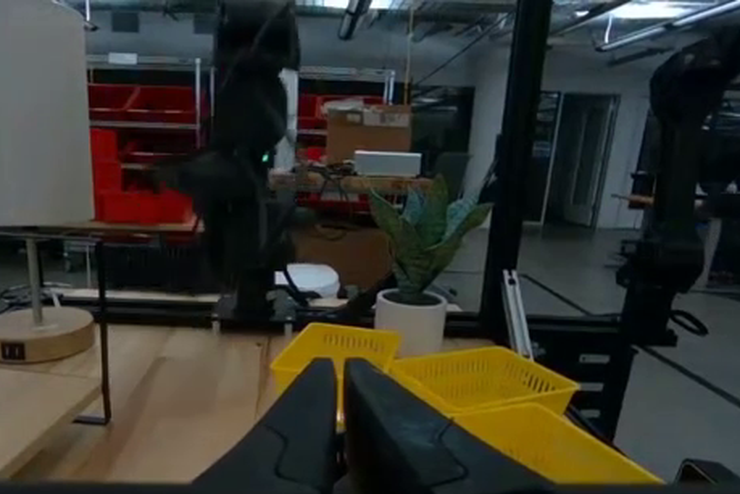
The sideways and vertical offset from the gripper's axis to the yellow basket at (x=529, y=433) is 19.3 cm to the right and 21.6 cm down.
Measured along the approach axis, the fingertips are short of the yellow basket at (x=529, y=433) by 29.6 cm.
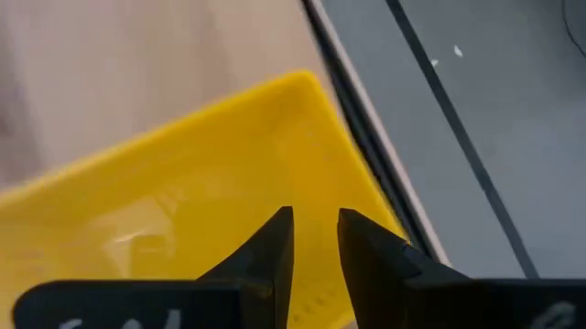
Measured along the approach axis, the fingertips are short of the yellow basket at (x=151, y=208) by 6.4 cm.
